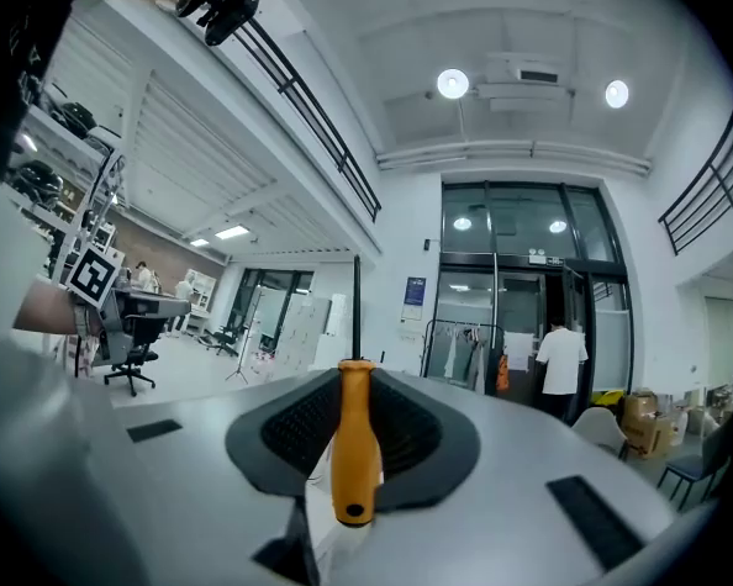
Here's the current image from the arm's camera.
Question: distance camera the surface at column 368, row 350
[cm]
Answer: The depth is 287.5 cm.

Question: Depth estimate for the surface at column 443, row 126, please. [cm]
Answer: 301.3 cm.

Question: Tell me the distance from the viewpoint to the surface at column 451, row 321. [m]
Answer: It's roughly 2.651 m from the lens.

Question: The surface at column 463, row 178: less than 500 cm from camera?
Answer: Yes

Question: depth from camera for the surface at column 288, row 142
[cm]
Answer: 130.3 cm, roughly.

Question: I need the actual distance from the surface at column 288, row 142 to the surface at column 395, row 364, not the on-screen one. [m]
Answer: About 3.001 m, straight-line.

